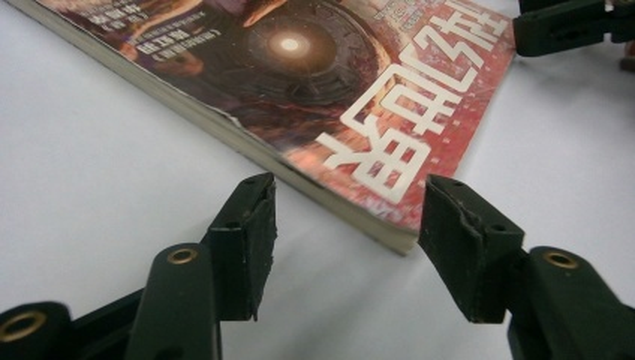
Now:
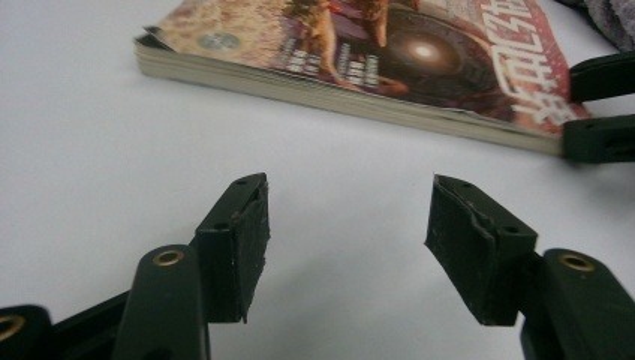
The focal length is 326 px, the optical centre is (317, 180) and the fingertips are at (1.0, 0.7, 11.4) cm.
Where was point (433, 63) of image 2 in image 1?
[286, 59]
